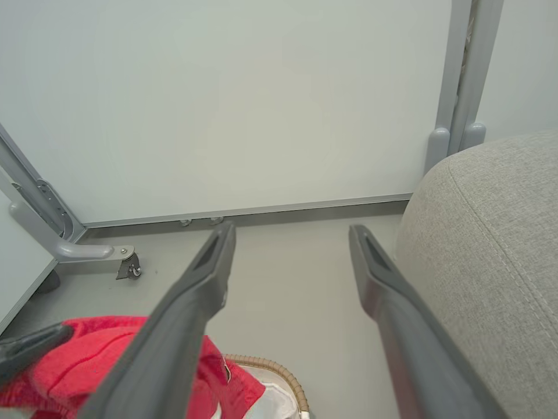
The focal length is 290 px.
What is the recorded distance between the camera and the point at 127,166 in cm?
68.3

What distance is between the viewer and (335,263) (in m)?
0.642

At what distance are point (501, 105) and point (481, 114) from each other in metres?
0.035

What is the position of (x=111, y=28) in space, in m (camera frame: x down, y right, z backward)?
(-0.322, -0.298, -0.496)

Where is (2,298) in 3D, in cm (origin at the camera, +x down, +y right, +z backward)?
(18.9, -58.7, -58.6)

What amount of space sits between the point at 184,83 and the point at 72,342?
50.9 centimetres

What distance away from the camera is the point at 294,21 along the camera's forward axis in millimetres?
470

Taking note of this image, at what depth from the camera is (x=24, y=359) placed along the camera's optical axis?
5.49 inches

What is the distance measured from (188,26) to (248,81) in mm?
134

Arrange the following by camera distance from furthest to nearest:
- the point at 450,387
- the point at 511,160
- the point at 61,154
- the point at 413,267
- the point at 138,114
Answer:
the point at 61,154 > the point at 138,114 > the point at 413,267 > the point at 511,160 > the point at 450,387

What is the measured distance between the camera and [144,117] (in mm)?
599

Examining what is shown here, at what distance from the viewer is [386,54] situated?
0.490 m

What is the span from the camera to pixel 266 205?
0.727m

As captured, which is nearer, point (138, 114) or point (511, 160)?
point (511, 160)

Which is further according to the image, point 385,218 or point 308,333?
point 385,218

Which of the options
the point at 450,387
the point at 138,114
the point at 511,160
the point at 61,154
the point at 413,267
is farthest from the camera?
the point at 61,154

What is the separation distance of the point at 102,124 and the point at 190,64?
0.835 ft

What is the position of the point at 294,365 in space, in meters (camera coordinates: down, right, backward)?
(0.270, 0.028, -0.493)

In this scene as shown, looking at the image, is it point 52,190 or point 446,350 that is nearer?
point 446,350

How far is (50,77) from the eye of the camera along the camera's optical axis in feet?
1.831

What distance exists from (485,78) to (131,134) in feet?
2.343

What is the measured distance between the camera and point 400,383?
0.211ft

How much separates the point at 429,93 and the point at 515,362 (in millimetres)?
485
